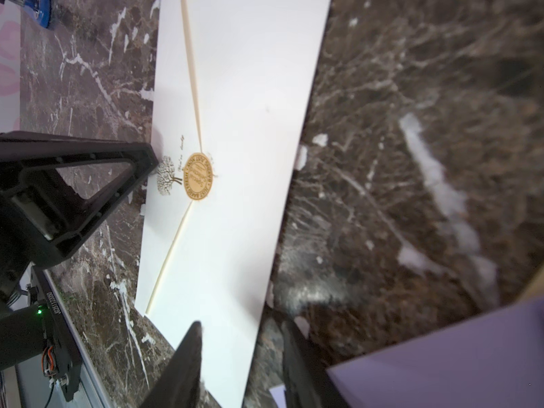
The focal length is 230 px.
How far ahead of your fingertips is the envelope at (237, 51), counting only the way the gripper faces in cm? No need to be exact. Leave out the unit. 7
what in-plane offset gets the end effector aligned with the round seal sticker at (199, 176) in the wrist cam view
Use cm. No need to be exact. left by 2 and up by 4
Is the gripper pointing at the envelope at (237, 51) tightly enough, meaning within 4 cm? nope
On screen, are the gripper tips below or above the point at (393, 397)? above
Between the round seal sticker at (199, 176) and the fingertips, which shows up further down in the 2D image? the fingertips
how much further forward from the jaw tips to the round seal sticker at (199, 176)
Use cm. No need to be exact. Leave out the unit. 6
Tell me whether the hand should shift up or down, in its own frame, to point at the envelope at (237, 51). up
